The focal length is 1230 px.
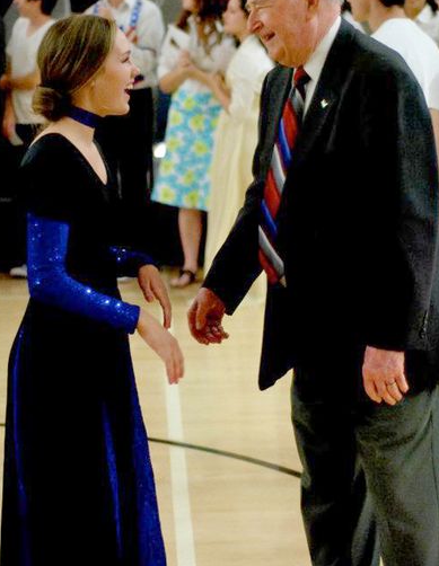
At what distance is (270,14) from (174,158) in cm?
509

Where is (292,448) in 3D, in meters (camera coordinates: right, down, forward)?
(0.27, 0.61, 4.55)

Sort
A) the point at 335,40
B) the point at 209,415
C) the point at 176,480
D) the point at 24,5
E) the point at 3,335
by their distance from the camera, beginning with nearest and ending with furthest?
the point at 335,40
the point at 176,480
the point at 209,415
the point at 3,335
the point at 24,5

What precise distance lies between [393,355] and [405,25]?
7.31 ft

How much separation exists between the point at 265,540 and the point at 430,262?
1.61 metres

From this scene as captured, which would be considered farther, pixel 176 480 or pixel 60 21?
pixel 176 480

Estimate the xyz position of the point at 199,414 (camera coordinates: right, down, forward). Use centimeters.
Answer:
(-8, 53, 495)

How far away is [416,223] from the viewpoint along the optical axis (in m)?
2.30

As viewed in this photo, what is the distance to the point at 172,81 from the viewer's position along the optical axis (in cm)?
723

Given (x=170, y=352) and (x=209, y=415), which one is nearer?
(x=170, y=352)

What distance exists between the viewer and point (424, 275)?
7.58ft

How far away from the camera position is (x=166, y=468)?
14.2 feet

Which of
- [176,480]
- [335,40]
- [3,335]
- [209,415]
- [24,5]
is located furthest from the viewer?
[24,5]

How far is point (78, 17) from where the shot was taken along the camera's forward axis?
2583 millimetres

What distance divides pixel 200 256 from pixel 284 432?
11.4 ft

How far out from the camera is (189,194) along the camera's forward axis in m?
7.45

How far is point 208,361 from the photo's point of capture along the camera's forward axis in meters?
5.77

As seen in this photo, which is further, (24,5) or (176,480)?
(24,5)

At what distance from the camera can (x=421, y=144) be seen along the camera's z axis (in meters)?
2.30

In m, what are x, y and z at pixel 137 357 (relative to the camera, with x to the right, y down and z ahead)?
(-0.39, 0.35, 5.80)

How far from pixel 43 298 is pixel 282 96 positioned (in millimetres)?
668

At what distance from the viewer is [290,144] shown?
250 centimetres

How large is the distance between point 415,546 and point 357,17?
247cm
